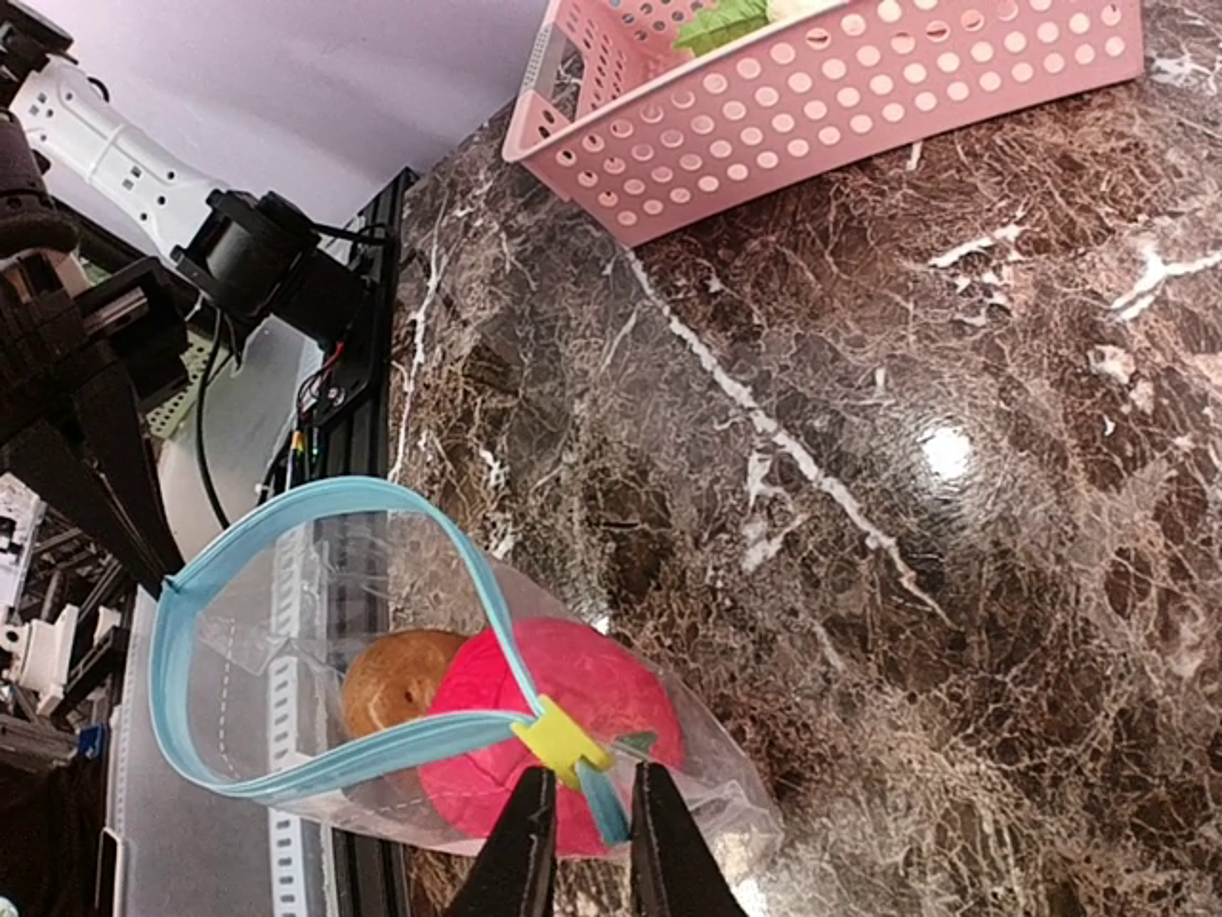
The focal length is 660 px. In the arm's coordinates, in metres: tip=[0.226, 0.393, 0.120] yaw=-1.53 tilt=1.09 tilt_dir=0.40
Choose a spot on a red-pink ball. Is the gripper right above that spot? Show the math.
Red-pink ball: at (583, 669)
Where the gripper would land: (595, 792)
Offset right in the image ≈ -0.025 m
Offset up in the image ≈ 0.028 m
Image right, in the arm's axes = (cos(yaw), sin(yaw)) = (cos(-1.53), sin(-1.53)) = (0.041, -0.999)
Image up, in the arm's axes = (-sin(yaw), cos(yaw)) = (0.999, 0.041)
Move = offset right × image right + offset up × image up = -0.025 × (0.041, -0.999) + 0.028 × (0.999, 0.041) = (0.027, 0.026) m
New position = tip + move = (0.226, 0.393) + (0.027, 0.026) = (0.253, 0.419) m
Distance to move = √(0.027² + 0.026²) = 0.037 m
Lined up (within 0.02 m)? 0.037 ≥ 0.02, so no
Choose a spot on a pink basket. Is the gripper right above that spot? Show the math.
Pink basket: at (676, 138)
Where the gripper would land: (595, 792)
Offset right in the image ≈ 0.006 m
Offset up in the image ≈ 0.241 m
Image right, in the arm's axes = (cos(yaw), sin(yaw)) = (cos(-1.53), sin(-1.53)) = (0.041, -0.999)
Image up, in the arm's axes = (-sin(yaw), cos(yaw)) = (0.999, 0.041)
Move = offset right × image right + offset up × image up = 0.006 × (0.041, -0.999) + 0.241 × (0.999, 0.041) = (0.241, 0.004) m
New position = tip + move = (0.226, 0.393) + (0.241, 0.004) = (0.467, 0.397) m
Distance to move = √(0.241² + 0.004²) = 0.241 m
Lined up (within 0.02 m)? 0.241 ≥ 0.02, so no
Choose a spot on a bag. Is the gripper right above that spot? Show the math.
Bag: at (270, 619)
Where the gripper would land: (595, 792)
Offset right in the image ≈ -0.124 m
Offset up in the image ≈ 0.047 m
Image right, in the arm's axes = (cos(yaw), sin(yaw)) = (cos(-1.53), sin(-1.53)) = (0.041, -0.999)
Image up, in the arm's axes = (-sin(yaw), cos(yaw)) = (0.999, 0.041)
Move = offset right × image right + offset up × image up = -0.124 × (0.041, -0.999) + 0.047 × (0.999, 0.041) = (0.042, 0.126) m
New position = tip + move = (0.226, 0.393) + (0.042, 0.126) = (0.268, 0.519) m
Distance to move = √(0.042² + 0.126²) = 0.133 m
Lined up (within 0.02 m)? 0.133 ≥ 0.02, so no
